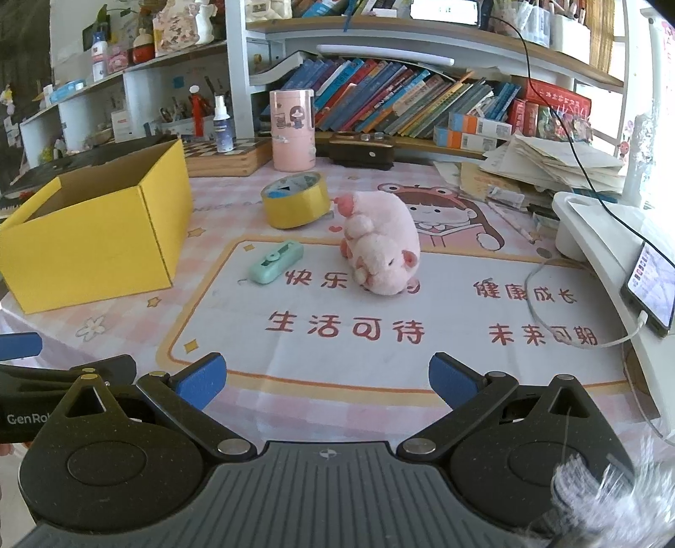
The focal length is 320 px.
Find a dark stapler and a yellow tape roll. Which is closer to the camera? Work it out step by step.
Dark stapler: at (361, 150), depth: about 57.6 cm
Yellow tape roll: at (295, 205), depth: about 37.7 cm
Depths: 37.7 < 57.6
Closer to the camera: yellow tape roll
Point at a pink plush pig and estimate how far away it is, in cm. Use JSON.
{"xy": [382, 245], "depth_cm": 26.9}
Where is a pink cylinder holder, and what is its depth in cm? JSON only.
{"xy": [292, 129], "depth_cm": 53.1}
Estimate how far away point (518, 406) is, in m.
0.072
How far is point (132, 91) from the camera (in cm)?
69.5
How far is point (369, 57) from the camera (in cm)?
58.7
